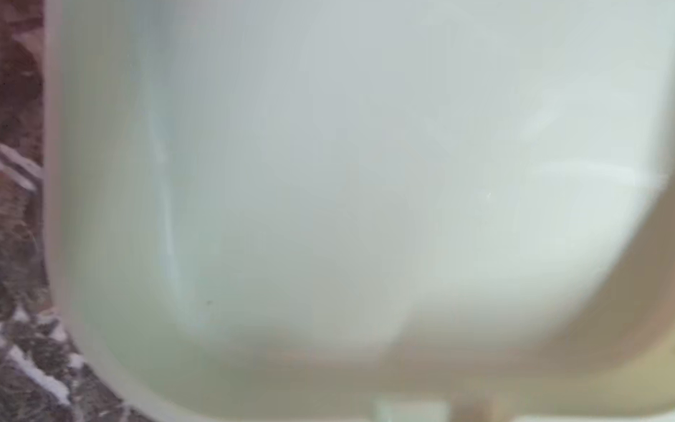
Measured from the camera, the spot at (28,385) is 195 mm away.
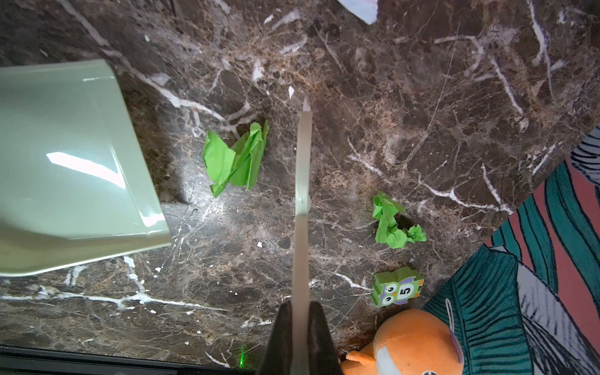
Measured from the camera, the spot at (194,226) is 222 mm away.
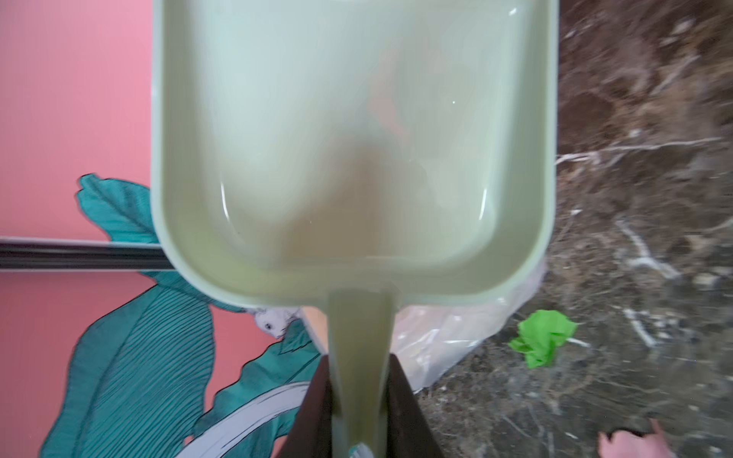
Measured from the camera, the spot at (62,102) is 325 mm away.
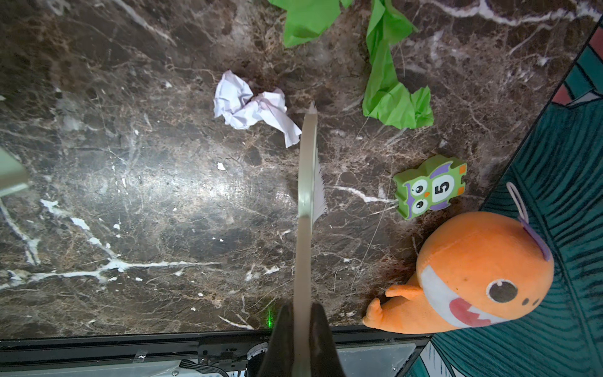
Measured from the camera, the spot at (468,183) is 249 mm away.
